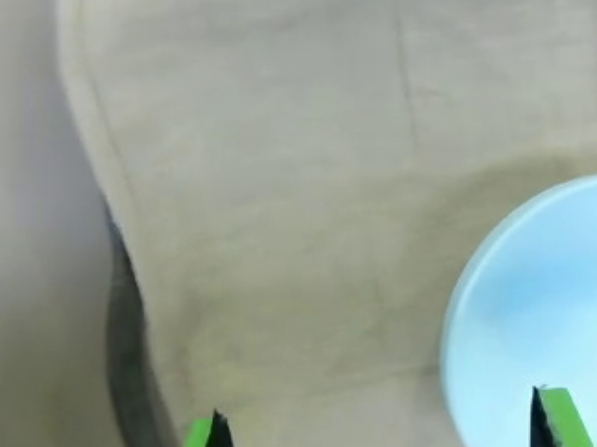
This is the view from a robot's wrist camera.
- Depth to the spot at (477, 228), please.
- 9.0 inches
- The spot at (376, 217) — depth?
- 8.9 inches
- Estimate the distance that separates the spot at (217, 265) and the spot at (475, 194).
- 3.6 inches
